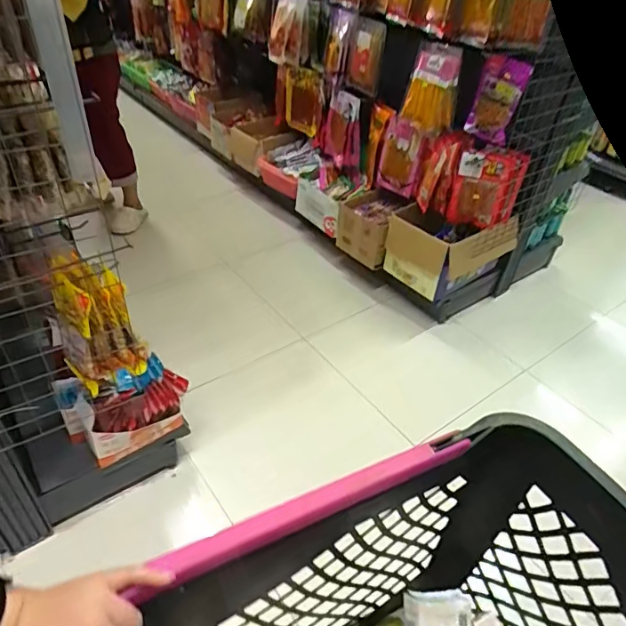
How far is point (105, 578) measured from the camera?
410 millimetres

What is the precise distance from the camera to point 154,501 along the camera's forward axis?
140.6 centimetres

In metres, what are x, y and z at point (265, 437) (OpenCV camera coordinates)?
(-0.146, 0.380, 1.530)

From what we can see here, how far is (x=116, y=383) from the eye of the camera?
1.31 m

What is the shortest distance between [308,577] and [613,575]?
34.2cm

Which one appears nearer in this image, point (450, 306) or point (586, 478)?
point (586, 478)

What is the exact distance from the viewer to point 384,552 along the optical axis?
2.140 ft

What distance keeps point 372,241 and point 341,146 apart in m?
0.59

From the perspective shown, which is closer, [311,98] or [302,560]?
[302,560]

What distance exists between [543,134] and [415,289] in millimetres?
685

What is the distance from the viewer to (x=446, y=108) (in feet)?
5.80

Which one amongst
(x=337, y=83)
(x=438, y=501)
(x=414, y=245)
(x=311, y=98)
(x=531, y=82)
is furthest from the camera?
(x=311, y=98)

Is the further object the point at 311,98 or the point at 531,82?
the point at 311,98

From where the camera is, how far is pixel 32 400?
1004 millimetres

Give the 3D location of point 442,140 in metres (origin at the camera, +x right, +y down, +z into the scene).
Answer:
(0.477, -0.637, 1.839)

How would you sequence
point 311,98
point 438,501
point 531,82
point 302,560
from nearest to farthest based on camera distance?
point 302,560 < point 438,501 < point 531,82 < point 311,98

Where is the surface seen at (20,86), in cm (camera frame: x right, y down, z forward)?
(-62.8, -48.5, 107.0)

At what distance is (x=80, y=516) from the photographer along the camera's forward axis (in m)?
1.31

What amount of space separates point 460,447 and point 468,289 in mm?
1546

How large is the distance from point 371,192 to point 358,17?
663mm

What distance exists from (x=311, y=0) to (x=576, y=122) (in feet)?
4.29

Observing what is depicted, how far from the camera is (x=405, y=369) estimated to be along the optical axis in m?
1.97

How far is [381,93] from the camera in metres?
2.05
